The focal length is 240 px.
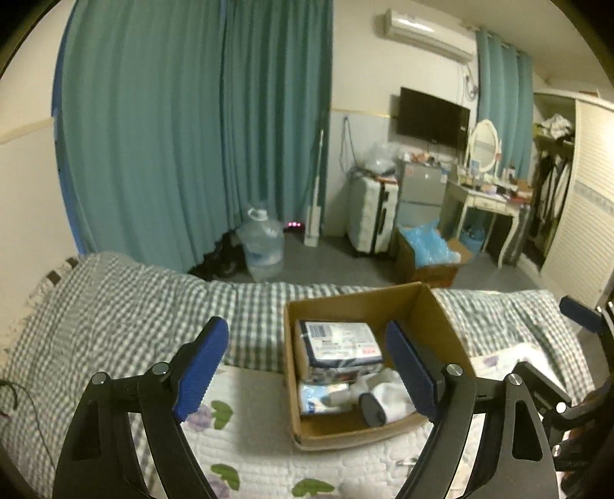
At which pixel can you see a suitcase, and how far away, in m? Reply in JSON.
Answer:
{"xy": [367, 218], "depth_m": 1.675}

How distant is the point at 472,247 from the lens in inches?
66.34

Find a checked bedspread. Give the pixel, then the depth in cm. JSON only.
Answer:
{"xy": [116, 299], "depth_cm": 40.5}

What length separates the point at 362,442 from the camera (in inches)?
8.21

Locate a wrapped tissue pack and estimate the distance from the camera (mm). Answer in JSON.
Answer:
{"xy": [337, 341], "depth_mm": 307}

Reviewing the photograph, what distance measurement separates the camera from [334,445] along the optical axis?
0.644 ft

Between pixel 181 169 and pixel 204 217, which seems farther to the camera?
pixel 204 217

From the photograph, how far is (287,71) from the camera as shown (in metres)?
1.474

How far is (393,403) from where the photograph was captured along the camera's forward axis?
219 millimetres

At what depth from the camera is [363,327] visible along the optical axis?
33.6cm

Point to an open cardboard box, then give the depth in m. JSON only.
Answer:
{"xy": [441, 326], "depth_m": 0.284}

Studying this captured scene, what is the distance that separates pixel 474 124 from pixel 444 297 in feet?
6.935

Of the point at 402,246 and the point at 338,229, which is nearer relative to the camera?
the point at 402,246

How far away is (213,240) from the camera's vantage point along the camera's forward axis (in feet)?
5.963

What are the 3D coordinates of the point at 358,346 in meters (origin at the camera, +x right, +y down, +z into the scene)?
(0.073, 0.120, 0.304)

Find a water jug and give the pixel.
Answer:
(262, 245)

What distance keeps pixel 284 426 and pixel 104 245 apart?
36.86 inches

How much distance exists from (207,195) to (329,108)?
3.932 feet

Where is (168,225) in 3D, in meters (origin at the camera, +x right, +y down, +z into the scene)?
(-0.779, -0.187, 1.189)

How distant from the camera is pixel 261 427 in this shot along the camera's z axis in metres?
0.254

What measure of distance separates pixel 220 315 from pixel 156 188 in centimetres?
98.6

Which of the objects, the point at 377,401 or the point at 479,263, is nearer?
the point at 377,401
